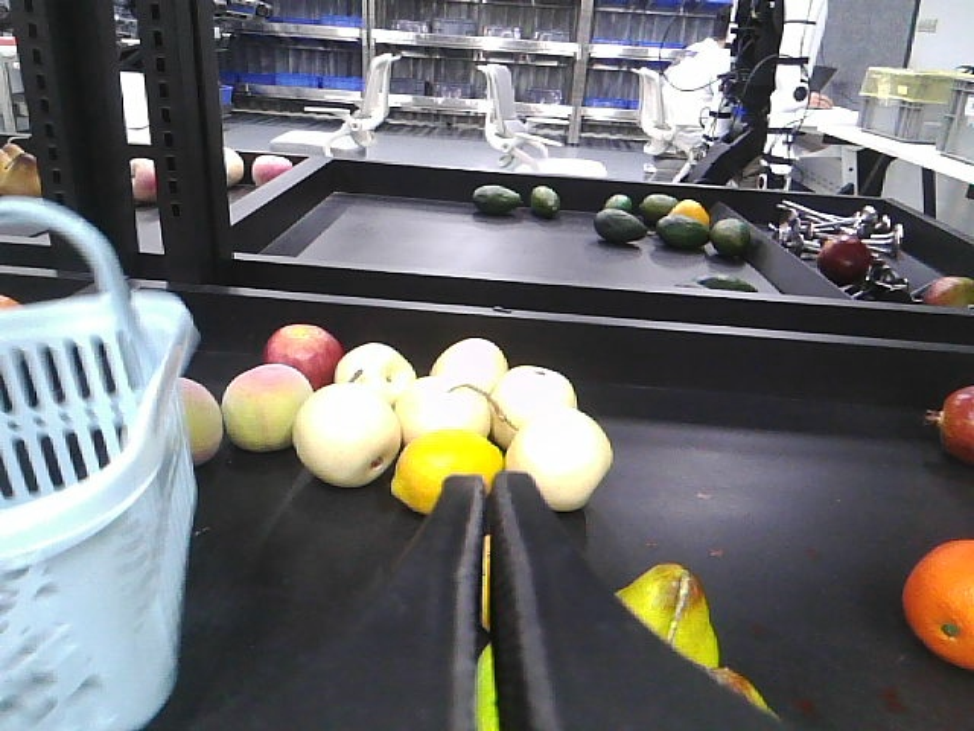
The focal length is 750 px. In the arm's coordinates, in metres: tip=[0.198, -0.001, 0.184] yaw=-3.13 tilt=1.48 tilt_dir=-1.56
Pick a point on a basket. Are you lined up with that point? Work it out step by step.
Basket: at (69, 526)
Going straight down, the gripper lands: below the picture
Gap right in the picture ~ -0.149 m
Gap up in the picture ~ 0.145 m
Picture right, in the arm's axes = (cos(yaw), sin(yaw)) = (cos(-3.13), sin(-3.13)) = (-1.000, -0.012)
Picture up, in the arm's axes = (-sin(yaw), cos(yaw)) = (0.012, -1.000)
Move = gap right * picture right + gap up * picture up = -0.149 * (-1.000, -0.012) + 0.145 * (0.012, -1.000) = (0.151, -0.143) m
New position = tip + move = (0.198, -0.001) + (0.151, -0.143) = (0.349, -0.144) m
Length of the move = sqrt(0.151**2 + (-0.143)**2) = 0.208 m
Lined up (within 0.02 m)? 0.208 >= 0.02, so no
